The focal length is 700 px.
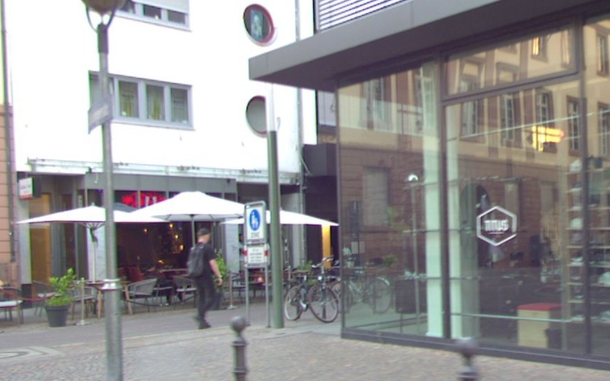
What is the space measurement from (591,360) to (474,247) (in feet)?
8.28

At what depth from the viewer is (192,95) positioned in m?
22.0

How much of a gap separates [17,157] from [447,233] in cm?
1353

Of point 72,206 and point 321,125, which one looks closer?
point 72,206

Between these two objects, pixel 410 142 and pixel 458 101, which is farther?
pixel 410 142

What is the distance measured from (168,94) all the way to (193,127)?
1.13 metres

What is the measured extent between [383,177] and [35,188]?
12486mm

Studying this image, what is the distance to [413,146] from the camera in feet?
90.5

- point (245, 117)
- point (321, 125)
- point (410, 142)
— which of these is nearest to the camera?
point (245, 117)

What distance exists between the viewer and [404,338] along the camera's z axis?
9194 mm

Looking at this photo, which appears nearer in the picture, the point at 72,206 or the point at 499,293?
the point at 499,293

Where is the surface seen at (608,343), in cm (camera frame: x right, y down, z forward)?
(370, 181, 802)

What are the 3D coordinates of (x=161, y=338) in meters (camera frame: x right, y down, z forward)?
(-2.28, 2.36, 11.92)

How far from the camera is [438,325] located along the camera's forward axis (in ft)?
30.6

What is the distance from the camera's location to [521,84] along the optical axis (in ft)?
25.3

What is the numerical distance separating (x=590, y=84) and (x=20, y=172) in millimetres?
15382

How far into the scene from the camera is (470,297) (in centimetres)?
905

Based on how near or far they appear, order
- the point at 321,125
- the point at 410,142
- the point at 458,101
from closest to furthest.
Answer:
1. the point at 458,101
2. the point at 321,125
3. the point at 410,142

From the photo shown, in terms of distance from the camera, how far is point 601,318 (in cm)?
694

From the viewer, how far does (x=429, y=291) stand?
30.8ft

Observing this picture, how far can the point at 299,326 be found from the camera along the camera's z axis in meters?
12.6

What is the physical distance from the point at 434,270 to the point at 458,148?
1641 mm

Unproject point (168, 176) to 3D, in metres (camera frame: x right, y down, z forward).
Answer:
(-3.77, -0.35, 21.26)
